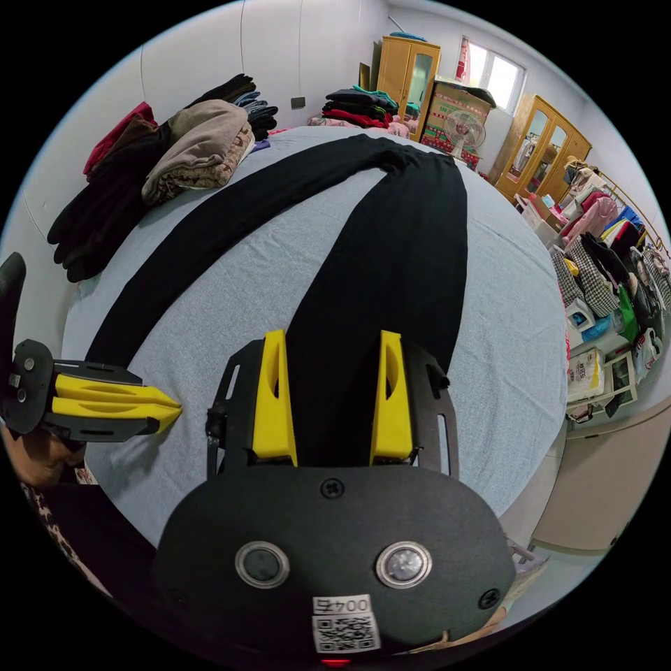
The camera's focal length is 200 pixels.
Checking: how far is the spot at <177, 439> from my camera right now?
That's 11.1 cm.
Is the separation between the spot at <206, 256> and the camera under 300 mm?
yes
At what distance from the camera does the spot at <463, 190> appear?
About 20.4 cm from the camera.
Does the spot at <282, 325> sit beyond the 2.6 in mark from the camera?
yes
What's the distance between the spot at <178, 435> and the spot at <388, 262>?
Roughly 22.7 cm.
